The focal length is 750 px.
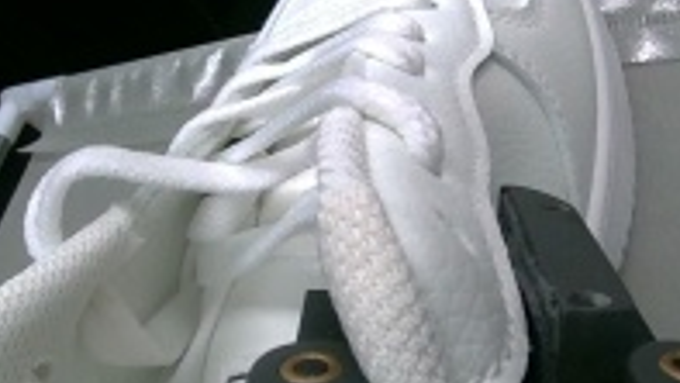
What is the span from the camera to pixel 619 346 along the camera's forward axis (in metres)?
0.07

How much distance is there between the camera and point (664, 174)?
0.18 meters

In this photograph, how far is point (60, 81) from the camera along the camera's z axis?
0.33 meters

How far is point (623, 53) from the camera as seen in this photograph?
8.00 inches

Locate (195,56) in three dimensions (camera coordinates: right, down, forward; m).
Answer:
(-0.053, -0.050, 0.283)

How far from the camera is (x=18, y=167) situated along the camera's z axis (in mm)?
317

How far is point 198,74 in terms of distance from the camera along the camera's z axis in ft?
0.91

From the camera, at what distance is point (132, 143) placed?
28.8 cm

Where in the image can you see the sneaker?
(443, 18)

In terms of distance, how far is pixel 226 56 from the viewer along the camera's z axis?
27.2 centimetres

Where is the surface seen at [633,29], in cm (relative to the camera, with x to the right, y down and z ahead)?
(8.2, -4.6, 20.6)
